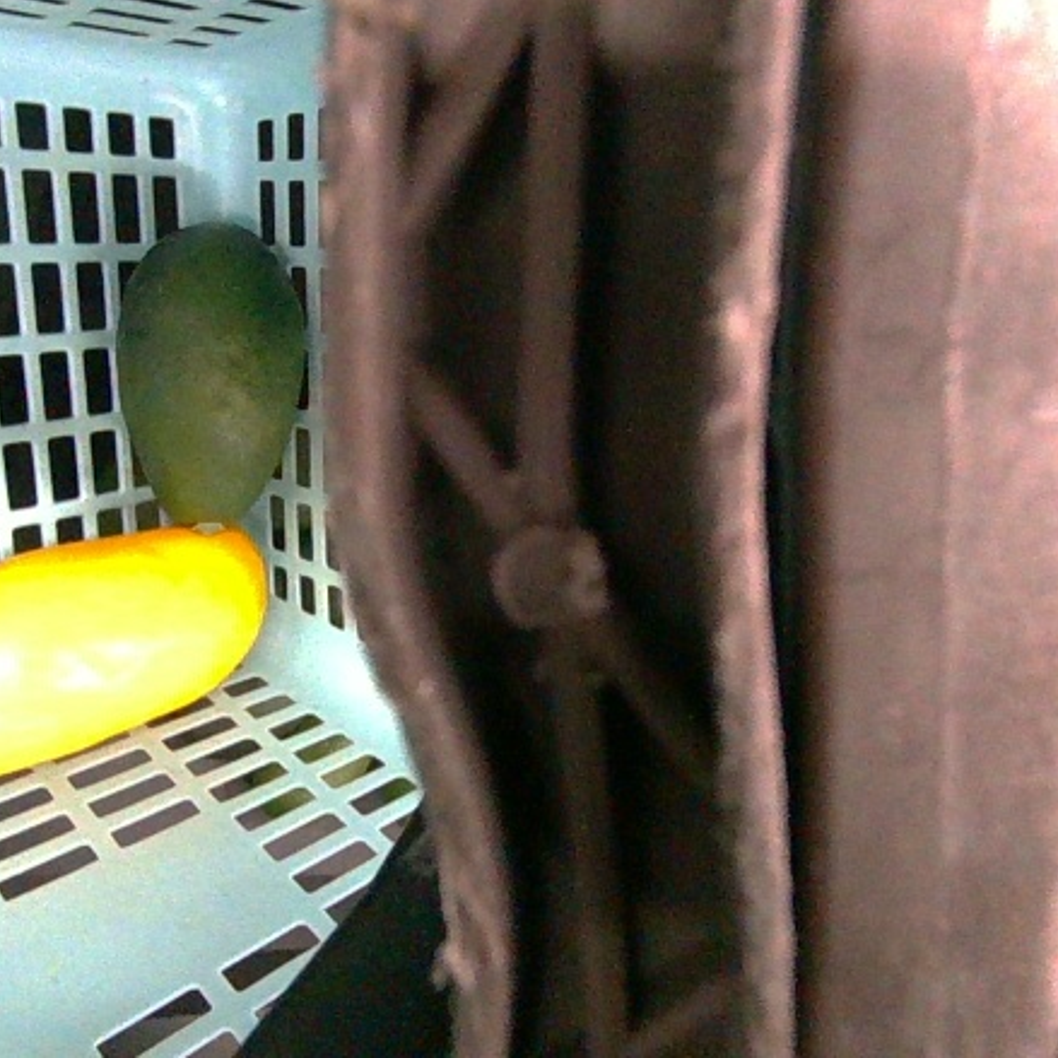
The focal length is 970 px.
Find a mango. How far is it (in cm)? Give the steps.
Position in the image: (73, 647)
Opposite edges: (42, 548), (112, 738)
Size in the image = sqrt((112 - 42)^2 + (738 - 548)^2) = 202 px
Real size ≈ 5.9 cm
Depth = focal length * real size / size in the image = 970 * 5.9 / 202 = 28.3 cm
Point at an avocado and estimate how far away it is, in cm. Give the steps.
Position in the image: (213, 367)
Opposite edges: (119, 373), (304, 373)
Size in the image = 304 - 119 = 185 px
Real size ≈ 5.1 cm
Depth = focal length * real size / size in the image = 970 * 5.1 / 185 = 26.7 cm
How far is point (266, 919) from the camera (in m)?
0.236
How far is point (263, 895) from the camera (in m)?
0.243
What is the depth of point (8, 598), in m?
0.262
